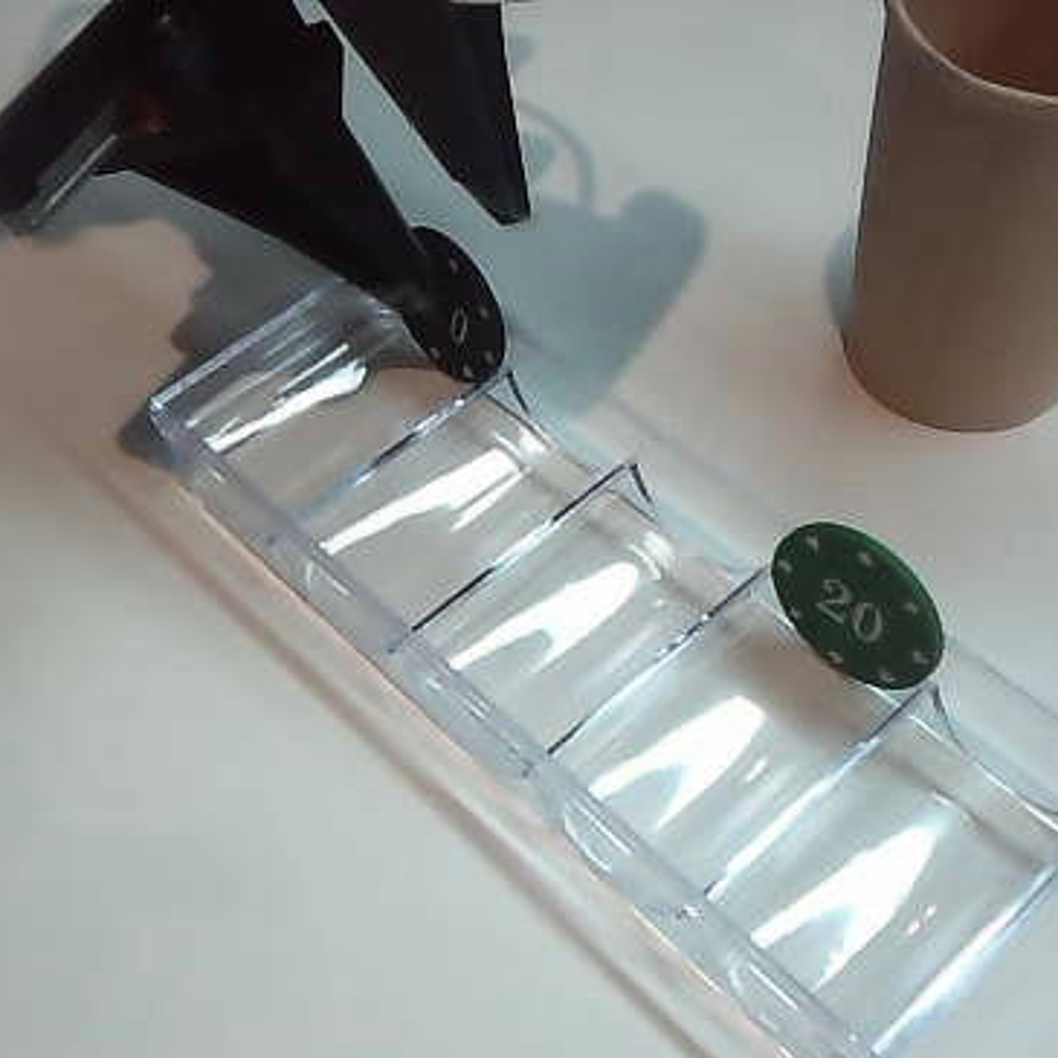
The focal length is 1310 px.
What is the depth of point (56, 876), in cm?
26.8
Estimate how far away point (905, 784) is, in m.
0.26
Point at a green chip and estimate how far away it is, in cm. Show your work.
Pixel: (856, 601)
Opposite edges: (788, 536), (925, 673)
Apparent size = √((925 - 788)² + (673 - 536)²) = 194 px
Actual size ≈ 3.7 cm
Depth = focal length × actual size / apparent size = 1310 × 3.7 / 194 = 25.0 cm
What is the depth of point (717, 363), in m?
0.32
